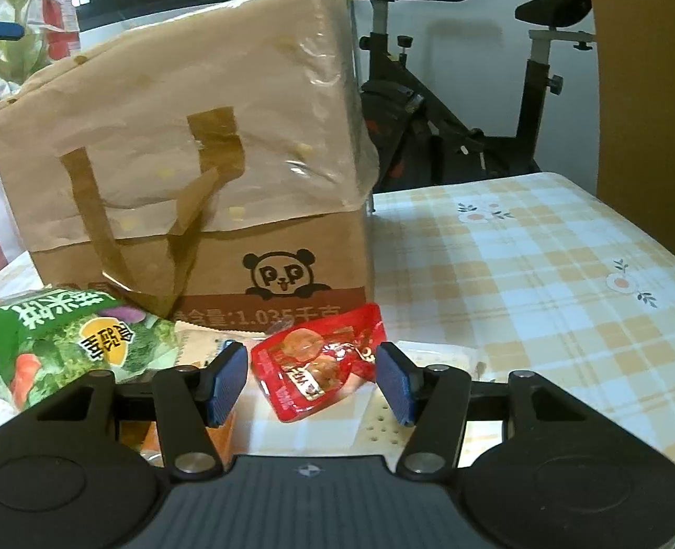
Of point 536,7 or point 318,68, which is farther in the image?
point 536,7

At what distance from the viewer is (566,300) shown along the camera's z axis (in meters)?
0.25

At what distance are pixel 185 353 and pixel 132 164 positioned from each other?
125 mm

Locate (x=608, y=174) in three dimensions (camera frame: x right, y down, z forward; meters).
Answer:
(0.496, -0.172, 0.566)

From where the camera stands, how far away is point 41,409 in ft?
0.20

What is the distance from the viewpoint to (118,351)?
0.636ft

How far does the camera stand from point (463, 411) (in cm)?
7.4

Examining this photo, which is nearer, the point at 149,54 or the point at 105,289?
the point at 149,54

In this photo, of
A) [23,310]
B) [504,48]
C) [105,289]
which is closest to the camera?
[23,310]

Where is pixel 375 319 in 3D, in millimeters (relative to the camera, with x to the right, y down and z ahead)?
(23, 28, 239)

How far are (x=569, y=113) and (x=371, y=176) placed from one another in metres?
1.14

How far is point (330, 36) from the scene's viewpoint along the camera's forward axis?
0.17 m

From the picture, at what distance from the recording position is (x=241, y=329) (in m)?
0.27

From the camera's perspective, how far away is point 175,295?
0.27 meters

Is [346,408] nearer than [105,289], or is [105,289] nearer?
[346,408]

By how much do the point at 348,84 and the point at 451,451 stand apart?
19.3 cm

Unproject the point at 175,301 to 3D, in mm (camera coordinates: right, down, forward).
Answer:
(-118, 21, 268)

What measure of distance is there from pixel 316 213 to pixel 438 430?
0.553 ft

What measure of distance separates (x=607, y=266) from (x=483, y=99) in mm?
1185

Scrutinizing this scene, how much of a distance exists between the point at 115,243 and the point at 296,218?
13.5 cm

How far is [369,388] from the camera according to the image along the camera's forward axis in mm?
214

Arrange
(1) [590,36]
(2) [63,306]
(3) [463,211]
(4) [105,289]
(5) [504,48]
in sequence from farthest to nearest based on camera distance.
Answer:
(5) [504,48], (1) [590,36], (3) [463,211], (4) [105,289], (2) [63,306]

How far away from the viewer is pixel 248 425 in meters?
0.20
